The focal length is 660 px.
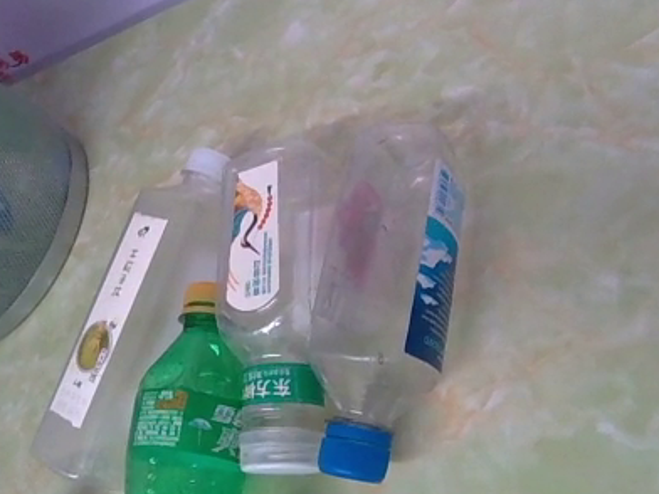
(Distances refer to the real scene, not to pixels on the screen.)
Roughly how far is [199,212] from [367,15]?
0.568 ft

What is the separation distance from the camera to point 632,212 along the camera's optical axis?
28.8 centimetres

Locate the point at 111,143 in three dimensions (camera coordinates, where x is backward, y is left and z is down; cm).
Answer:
(-54.7, 18.0, -8.5)

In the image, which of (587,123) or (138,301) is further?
(138,301)

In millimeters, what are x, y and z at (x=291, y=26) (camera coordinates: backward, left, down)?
(-476, 27, -156)

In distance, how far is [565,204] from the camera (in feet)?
1.007

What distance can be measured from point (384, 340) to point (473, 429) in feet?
0.200

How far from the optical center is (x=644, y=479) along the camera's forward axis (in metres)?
0.243

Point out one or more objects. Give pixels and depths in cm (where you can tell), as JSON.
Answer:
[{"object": "green bottle", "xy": [182, 459], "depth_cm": 29.9}, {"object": "blue-cap clear bottle", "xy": [375, 274]}]

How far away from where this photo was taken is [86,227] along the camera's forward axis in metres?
0.519

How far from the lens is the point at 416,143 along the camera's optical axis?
1.052 ft

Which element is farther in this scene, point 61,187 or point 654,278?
point 61,187

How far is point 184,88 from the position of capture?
1.708 ft

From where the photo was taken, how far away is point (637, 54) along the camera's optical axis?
31.8 centimetres

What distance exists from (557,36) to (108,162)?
357 mm

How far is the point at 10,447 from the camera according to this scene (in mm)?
463

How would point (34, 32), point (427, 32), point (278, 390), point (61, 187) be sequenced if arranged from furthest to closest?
point (34, 32) → point (61, 187) → point (427, 32) → point (278, 390)

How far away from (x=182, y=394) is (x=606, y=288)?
20.0 cm
